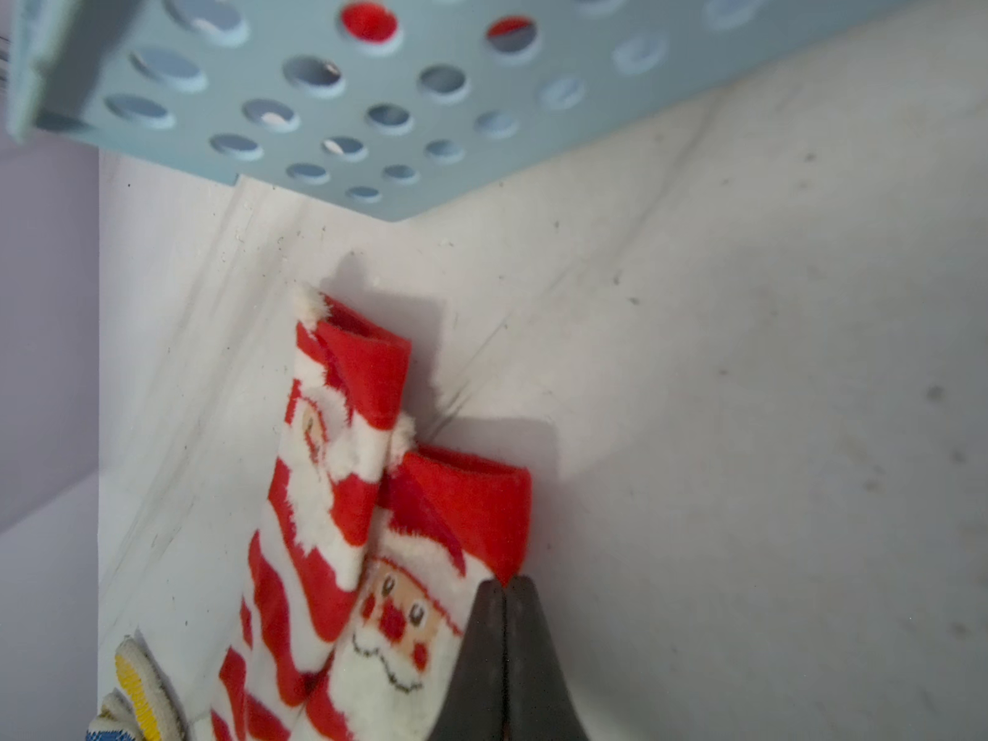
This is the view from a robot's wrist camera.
1. If the gripper's fingertips can travel only 5 cm, is the blue basket at pixel (373,106) out of reach? Answer in JSON.
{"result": true}
2. On the screen, to get to the blue basket at pixel (373,106), which vertical direction does the matching sock at pixel (389,520) need to take? Answer in JSON.
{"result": "up"}
3. Which way — left or right — should the gripper slide to avoid the matching sock at pixel (389,520)? Answer in JSON.
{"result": "right"}
